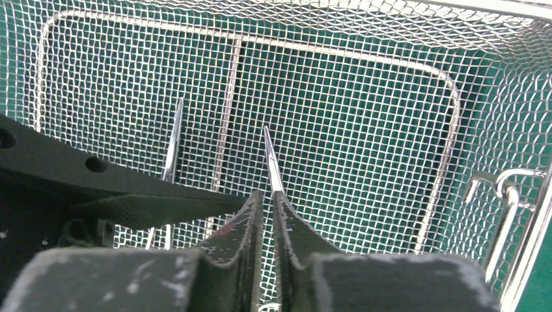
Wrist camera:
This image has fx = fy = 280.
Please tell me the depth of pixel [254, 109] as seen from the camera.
7.9 in.
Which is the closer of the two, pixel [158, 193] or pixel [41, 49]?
Pixel [158, 193].
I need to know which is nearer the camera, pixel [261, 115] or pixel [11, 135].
Pixel [11, 135].
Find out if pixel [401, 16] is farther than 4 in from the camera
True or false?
True.
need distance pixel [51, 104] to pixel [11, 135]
5.7 in.
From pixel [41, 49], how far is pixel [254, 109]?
7.0 in.
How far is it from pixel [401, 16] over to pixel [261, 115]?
4.1 in.
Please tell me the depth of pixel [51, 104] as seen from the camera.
8.8 in.
